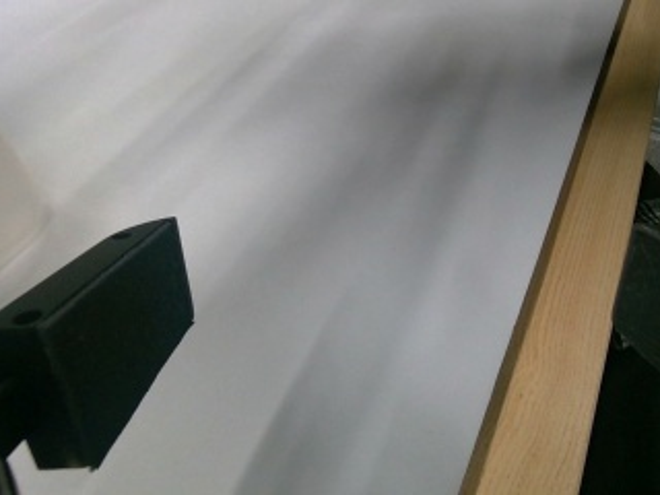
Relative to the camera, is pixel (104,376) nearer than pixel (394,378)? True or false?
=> True.
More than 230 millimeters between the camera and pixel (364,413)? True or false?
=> False.
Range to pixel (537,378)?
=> 145 millimeters.
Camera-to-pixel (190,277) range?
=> 168 millimeters.
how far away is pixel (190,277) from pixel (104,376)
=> 99 millimeters.
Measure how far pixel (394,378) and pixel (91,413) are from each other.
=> 90 millimeters.
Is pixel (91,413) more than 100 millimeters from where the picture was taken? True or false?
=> False.
